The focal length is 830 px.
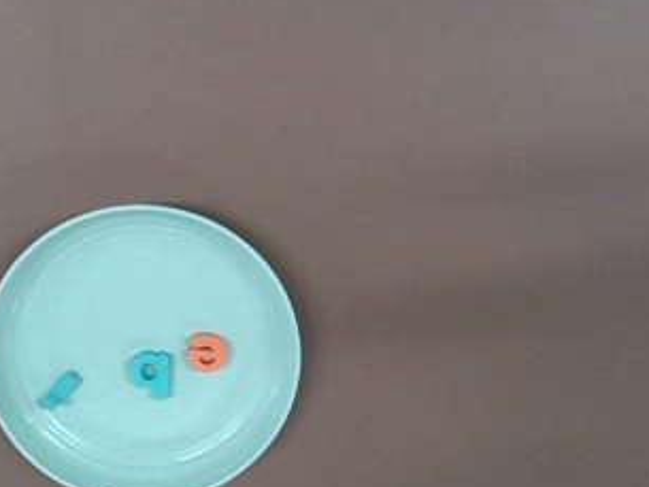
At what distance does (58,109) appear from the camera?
49.0cm

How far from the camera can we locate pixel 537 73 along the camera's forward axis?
521 millimetres

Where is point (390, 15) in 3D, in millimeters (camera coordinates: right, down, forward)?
(39, -138, 502)

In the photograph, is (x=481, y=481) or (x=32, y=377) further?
(x=481, y=481)

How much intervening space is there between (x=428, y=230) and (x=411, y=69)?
103 mm

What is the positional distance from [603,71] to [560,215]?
9.4cm

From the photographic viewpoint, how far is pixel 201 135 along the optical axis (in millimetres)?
504

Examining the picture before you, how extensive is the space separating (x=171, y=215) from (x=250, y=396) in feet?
0.435

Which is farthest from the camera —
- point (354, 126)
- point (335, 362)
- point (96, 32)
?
point (335, 362)

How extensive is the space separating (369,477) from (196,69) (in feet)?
0.974

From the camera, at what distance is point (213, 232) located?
50.0 cm

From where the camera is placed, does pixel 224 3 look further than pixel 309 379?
No

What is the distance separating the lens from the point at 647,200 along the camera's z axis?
1.799ft

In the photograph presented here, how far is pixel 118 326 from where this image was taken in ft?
1.714

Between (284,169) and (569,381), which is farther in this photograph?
(569,381)

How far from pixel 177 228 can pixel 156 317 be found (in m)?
0.062

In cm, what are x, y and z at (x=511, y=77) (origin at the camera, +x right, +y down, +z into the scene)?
(11.5, -10.3, 51.9)

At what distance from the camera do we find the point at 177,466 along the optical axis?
54.2cm

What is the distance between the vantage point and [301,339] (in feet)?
1.781

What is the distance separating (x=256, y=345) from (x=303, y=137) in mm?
137

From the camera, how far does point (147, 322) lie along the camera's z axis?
524 millimetres

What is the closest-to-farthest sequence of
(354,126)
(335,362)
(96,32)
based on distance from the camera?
(96,32) < (354,126) < (335,362)

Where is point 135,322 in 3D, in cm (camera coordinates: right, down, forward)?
(-12.2, 5.1, 52.3)
